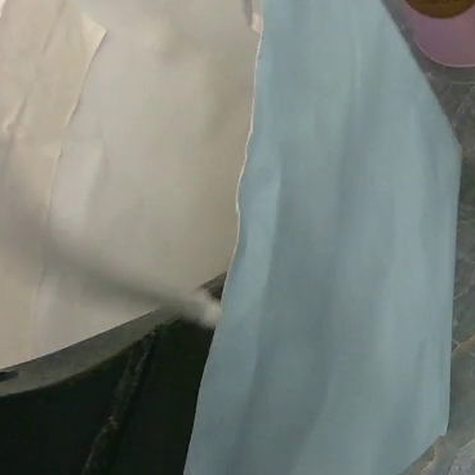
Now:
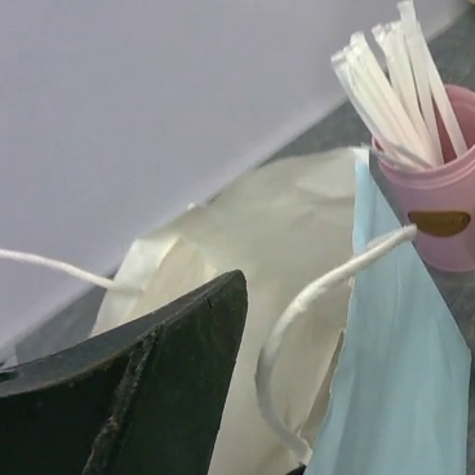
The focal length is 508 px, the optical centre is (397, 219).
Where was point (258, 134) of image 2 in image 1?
out of view
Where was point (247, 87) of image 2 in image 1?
out of view
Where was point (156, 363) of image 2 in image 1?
on the gripper
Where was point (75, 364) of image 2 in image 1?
on the gripper
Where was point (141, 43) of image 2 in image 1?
out of view
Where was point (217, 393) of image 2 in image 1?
on the gripper
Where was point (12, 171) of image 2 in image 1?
out of view
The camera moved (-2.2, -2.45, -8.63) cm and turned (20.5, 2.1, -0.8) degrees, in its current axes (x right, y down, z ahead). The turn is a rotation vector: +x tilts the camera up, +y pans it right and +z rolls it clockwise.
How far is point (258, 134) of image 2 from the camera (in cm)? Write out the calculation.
Match in image 1: out of view, so can't triangulate
Depth ≈ 74.0 cm
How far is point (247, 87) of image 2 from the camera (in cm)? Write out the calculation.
Match in image 1: out of view, so can't triangulate
Depth ≈ 69.3 cm
